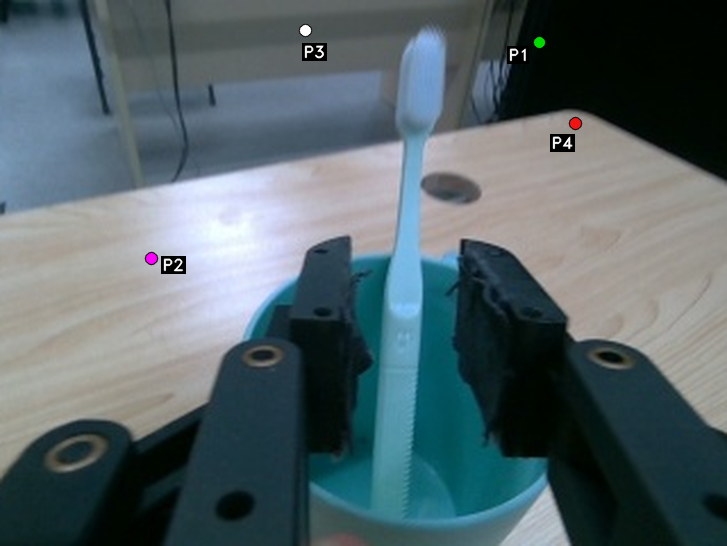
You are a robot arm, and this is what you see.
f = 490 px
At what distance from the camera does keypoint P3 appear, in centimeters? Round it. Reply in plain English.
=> Depth: 137 cm.
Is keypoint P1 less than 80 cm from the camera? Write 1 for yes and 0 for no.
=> 0
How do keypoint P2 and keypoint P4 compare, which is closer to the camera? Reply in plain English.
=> Looks like keypoint P2.
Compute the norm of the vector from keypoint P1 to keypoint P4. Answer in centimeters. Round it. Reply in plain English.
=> Close to 91 cm.
